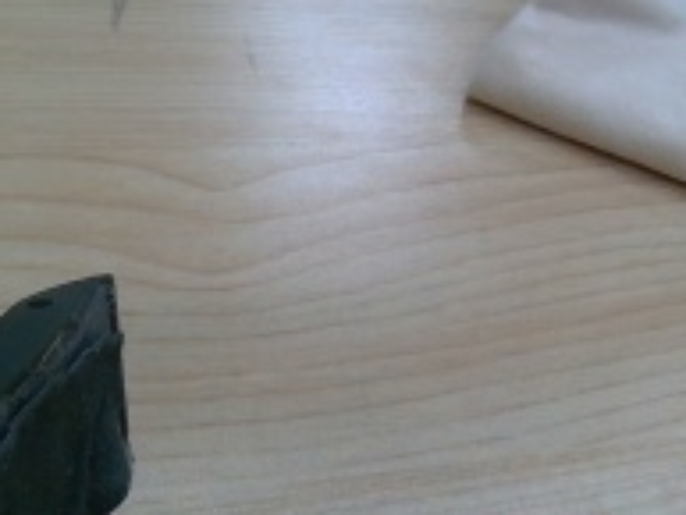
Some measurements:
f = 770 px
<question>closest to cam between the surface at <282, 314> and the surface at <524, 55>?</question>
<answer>the surface at <282, 314></answer>
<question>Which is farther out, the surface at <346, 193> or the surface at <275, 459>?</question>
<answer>the surface at <346, 193></answer>
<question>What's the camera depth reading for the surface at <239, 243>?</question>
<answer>6.3 inches</answer>
